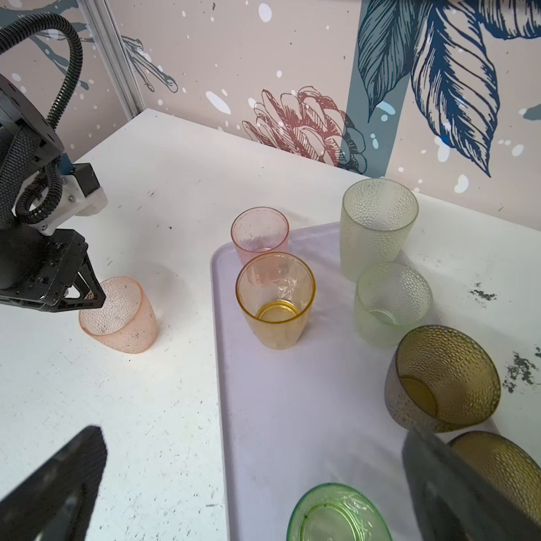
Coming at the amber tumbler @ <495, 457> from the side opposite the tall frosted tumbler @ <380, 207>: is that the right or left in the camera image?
right
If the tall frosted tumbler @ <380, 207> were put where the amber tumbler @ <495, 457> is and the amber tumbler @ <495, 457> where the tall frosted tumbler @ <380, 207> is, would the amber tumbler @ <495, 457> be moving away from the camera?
yes
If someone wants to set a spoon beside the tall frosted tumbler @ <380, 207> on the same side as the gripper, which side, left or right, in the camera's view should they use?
left
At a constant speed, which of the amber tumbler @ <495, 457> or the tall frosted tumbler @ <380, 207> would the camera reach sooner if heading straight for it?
the amber tumbler
